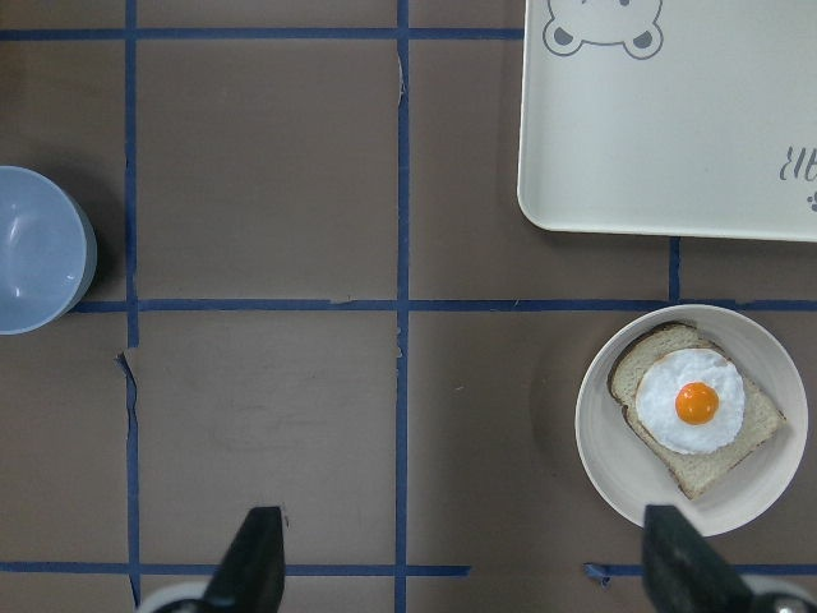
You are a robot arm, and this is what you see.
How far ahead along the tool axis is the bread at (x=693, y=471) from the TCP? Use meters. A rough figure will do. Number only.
0.34
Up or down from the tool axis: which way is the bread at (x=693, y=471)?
down
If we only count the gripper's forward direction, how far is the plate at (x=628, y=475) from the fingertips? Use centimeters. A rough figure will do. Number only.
35
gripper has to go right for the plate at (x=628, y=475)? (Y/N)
Y.
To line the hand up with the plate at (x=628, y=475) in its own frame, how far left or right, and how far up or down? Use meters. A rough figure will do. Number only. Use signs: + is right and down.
[0.18, 0.13]
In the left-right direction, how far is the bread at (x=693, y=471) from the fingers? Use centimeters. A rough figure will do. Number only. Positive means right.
23
